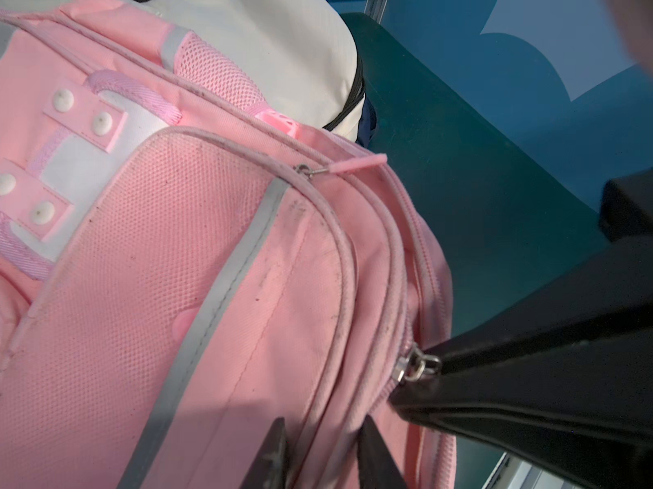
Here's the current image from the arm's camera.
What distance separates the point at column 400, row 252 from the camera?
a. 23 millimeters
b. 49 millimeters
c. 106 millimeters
c
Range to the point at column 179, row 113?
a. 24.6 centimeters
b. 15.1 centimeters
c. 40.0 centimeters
b
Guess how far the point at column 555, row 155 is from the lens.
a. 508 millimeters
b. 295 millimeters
a
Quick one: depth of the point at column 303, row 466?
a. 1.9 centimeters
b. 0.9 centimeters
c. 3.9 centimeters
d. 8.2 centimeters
d
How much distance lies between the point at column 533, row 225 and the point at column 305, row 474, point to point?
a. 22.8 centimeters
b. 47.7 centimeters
b
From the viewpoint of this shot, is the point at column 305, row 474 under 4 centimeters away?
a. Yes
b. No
b
